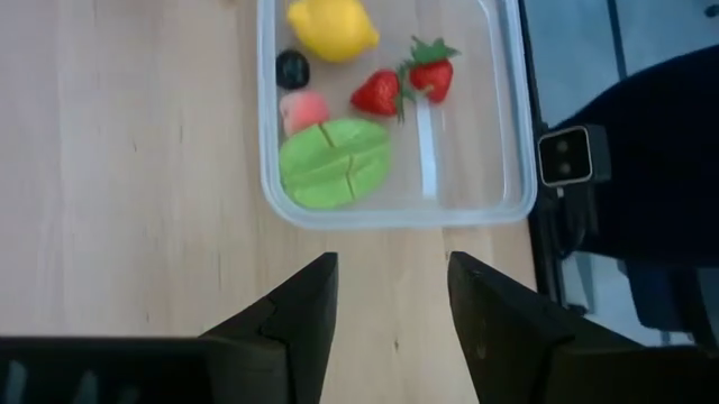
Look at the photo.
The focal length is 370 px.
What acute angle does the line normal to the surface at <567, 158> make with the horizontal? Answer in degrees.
12°.
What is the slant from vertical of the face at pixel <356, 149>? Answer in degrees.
70°.
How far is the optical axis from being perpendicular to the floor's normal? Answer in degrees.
66°.
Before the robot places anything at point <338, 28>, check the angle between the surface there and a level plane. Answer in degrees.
37°.
